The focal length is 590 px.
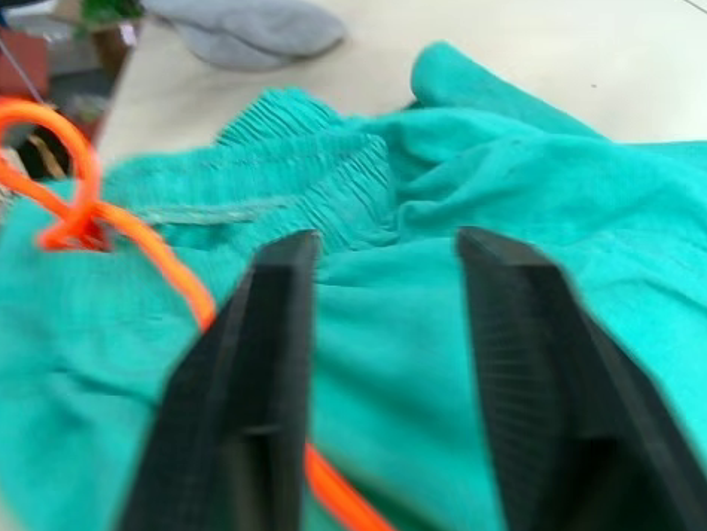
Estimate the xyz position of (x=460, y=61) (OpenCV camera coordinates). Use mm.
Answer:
(49, -93, 261)

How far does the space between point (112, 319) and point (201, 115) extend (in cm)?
20.1

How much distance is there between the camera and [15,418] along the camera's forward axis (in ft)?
0.482

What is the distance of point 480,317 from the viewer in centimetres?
8.9

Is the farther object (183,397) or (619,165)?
(619,165)

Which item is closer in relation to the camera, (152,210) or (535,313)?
(535,313)

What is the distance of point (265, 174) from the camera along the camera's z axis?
0.679 ft

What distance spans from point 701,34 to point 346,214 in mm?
315

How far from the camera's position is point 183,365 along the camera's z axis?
69 millimetres

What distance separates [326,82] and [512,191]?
199 mm

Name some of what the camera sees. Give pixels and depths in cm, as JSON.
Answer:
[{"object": "socks", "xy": [241, 17], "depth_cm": 41.5}]

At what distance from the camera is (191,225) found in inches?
7.69

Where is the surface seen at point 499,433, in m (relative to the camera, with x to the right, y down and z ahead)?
(0.019, 0.022, 0.079)

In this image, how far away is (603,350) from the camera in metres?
0.067

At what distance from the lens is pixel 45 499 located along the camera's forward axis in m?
0.139

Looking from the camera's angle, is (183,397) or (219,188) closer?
(183,397)

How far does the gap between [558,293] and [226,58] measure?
1.165ft

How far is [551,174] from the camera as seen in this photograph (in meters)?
0.181
